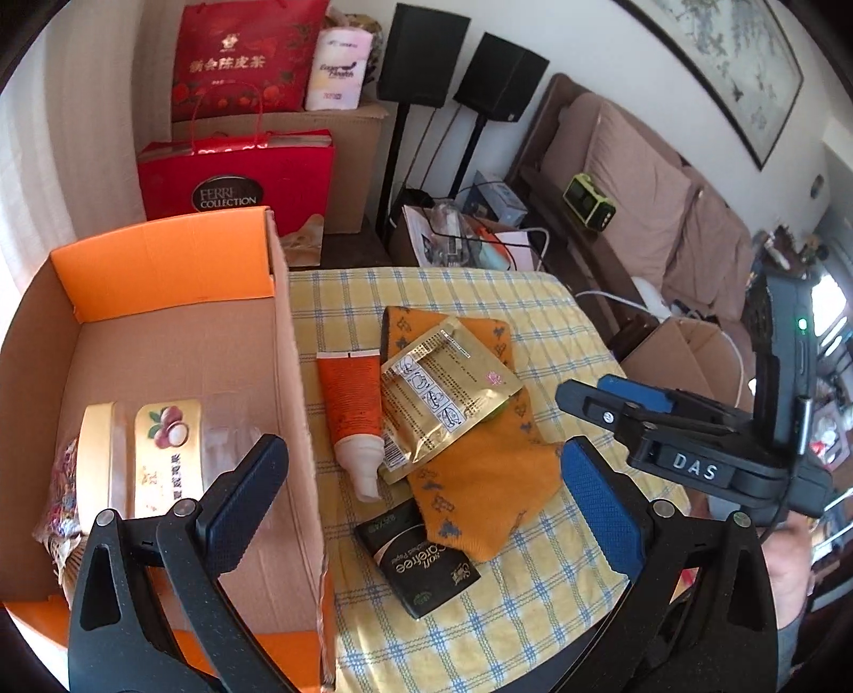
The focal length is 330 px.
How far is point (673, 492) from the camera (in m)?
0.274
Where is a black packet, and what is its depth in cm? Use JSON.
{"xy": [420, 559], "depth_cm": 17.0}
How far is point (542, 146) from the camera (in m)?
0.861
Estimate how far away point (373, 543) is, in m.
0.171
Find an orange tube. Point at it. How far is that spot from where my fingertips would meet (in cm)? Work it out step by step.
Where the fingertips would meet: pixel (423, 430), depth ≈ 13.1 cm
Orange tube: pixel (351, 410), depth ≈ 21.9 cm
Ahead = object depth − fingertip depth = 21.9 − 13.1 = 8.8 cm
Right of the fingertips ≈ -4.9 cm
Down from the fingertips ≈ 1.0 cm
Distance = √(ahead² + right² + down²) = √(8.8² + (-4.9)² + 1.0²) = 10.1 cm
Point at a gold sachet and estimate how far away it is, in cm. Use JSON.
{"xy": [442, 388], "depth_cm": 24.6}
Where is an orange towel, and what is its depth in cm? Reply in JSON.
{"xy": [480, 480], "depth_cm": 19.6}
